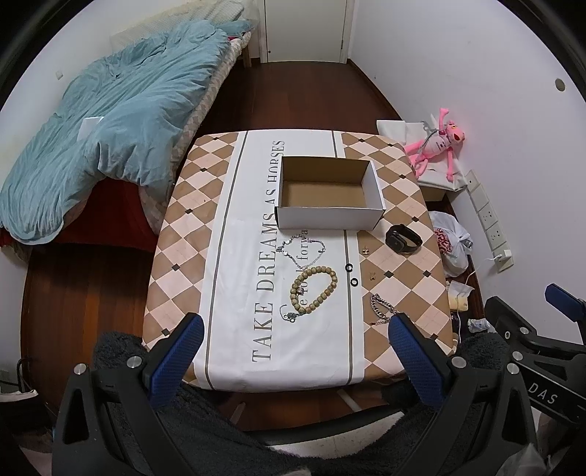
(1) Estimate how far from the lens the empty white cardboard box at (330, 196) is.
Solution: 44.1cm
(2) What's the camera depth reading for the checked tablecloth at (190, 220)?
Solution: 41.7cm
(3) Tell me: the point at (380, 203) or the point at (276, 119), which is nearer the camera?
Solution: The point at (380, 203)
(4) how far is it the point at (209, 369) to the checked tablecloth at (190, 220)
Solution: 28.4cm
